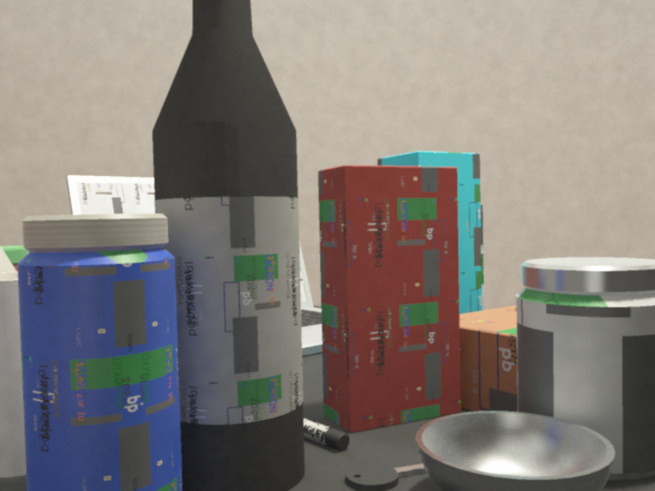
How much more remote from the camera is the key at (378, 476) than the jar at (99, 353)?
That's about 76 millimetres.
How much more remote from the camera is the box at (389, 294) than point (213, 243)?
That's about 112 millimetres.
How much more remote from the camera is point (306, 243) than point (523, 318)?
That's about 2608 millimetres.
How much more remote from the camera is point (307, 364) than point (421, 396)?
That's about 173 millimetres.
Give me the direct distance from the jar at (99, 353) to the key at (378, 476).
Around 160 millimetres.
